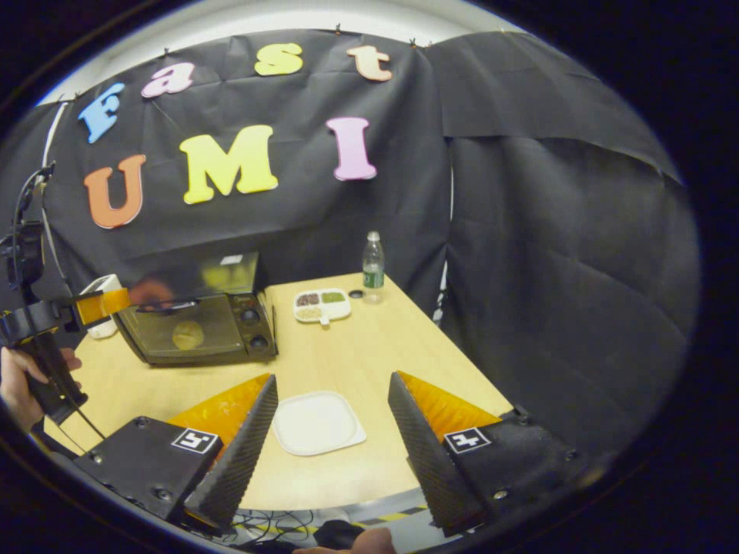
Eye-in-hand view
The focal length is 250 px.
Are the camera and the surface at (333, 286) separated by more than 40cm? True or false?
True
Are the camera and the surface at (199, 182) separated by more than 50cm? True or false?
True
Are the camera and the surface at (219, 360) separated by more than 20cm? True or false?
True
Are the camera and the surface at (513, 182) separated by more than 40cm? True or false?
True
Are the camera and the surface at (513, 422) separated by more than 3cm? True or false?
True
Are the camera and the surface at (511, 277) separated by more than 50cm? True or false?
True
